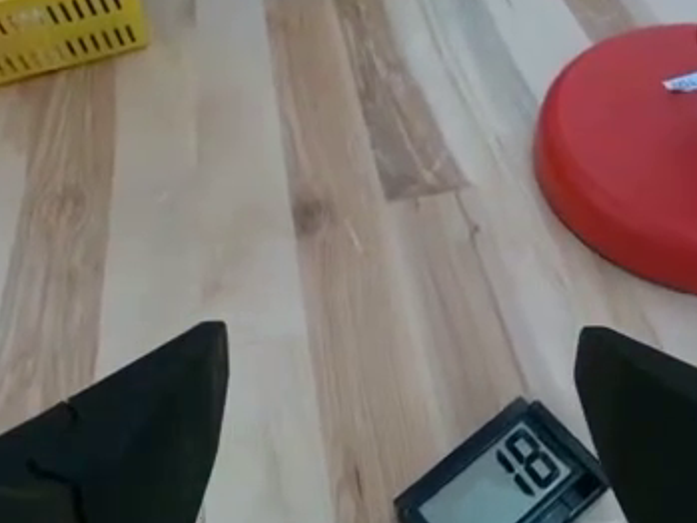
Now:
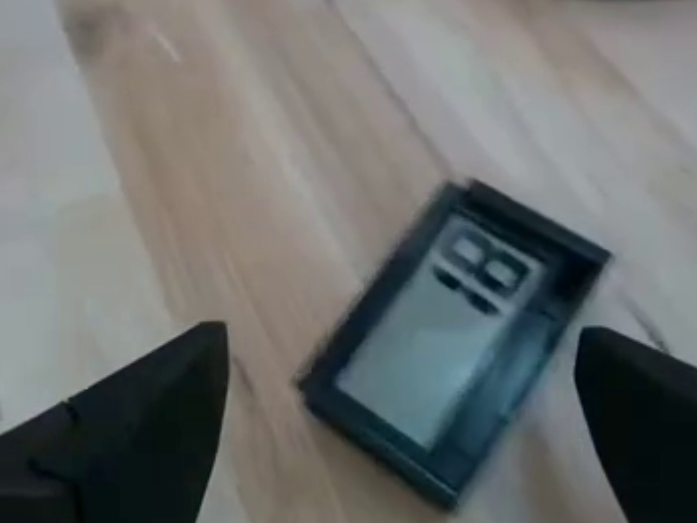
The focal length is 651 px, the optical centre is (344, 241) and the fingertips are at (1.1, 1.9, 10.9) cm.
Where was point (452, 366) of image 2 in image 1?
[497, 522]
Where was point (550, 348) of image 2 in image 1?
out of view
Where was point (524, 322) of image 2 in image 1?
[549, 506]
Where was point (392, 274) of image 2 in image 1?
[470, 447]
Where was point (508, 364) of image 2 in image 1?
out of view
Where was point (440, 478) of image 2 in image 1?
out of view
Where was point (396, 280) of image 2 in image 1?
[472, 452]
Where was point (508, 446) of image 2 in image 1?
out of view
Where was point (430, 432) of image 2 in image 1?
out of view
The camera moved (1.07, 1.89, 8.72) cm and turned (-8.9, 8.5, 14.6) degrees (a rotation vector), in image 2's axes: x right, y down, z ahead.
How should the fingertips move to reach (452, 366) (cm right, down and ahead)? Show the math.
Same point in image 1: (497, 522)
Lens distortion: small, but the point shifts too little to triangulate reliably
Depth ≈ 12.9 cm
Right of the camera = (x - centre x) · depth / focal length = (452 - 344) · 12.9 / 651 = 2.1 cm
Down from the camera = (y - centre y) · depth / focal length = (366 - 241) · 12.9 / 651 = 2.5 cm
From the fingertips = (right, down, depth) - fingertips = (2.1, 2.5, 12.9) - (1.1, 1.9, 10.9) = (1.0, 0.6, 2.0) cm
Between the fingers? no
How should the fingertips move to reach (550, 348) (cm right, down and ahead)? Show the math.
Same point in image 1: out of view, so can't triangulate
Depth ≈ 13.1 cm
Right of the camera = (x - centre x) · depth / focal length = (550 - 344) · 13.1 / 651 = 4.1 cm
Down from the camera = (y - centre y) · depth / focal length = (348 - 241) · 13.1 / 651 = 2.2 cm
From the fingertips = (right, down, depth) - fingertips = (4.1, 2.2, 13.1) - (1.1, 1.9, 10.9) = (3.0, 0.3, 2.2) cm
Between the fingers? no
